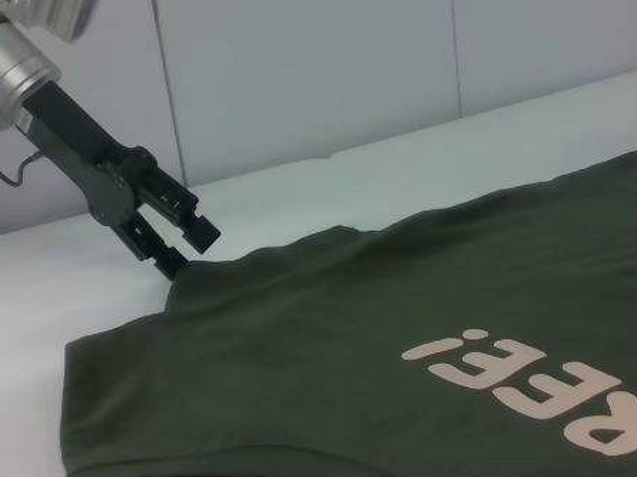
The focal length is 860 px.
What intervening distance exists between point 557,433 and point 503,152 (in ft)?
1.804

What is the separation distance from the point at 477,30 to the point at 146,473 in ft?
2.845

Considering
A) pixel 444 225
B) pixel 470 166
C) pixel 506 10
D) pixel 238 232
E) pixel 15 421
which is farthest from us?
pixel 506 10

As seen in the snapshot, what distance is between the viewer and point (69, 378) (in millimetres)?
476

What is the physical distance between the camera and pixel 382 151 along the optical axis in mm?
968

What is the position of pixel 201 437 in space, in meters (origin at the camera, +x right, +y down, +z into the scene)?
(-0.053, 0.090, 0.397)

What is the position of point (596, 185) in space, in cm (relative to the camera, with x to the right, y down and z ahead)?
(22.8, -4.4, 71.6)

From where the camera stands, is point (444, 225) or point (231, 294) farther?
point (444, 225)

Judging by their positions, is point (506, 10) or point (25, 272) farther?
point (506, 10)

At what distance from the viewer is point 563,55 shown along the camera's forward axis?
46.69 inches

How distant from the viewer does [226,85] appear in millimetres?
945

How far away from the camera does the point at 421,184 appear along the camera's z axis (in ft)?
2.636

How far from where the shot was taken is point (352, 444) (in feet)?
1.231

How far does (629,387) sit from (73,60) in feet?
2.129

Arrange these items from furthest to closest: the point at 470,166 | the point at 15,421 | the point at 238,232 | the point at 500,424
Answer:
the point at 470,166 → the point at 238,232 → the point at 15,421 → the point at 500,424

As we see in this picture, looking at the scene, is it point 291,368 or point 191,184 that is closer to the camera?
point 291,368

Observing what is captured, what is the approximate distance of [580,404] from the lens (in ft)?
1.263

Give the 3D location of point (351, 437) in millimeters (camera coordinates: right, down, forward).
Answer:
(14, 86, 381)

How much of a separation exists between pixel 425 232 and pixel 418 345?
0.590 ft

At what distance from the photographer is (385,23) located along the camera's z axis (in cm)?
103.2

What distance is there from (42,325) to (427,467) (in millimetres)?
324

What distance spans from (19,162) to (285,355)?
491 millimetres

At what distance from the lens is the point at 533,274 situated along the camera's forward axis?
541 mm
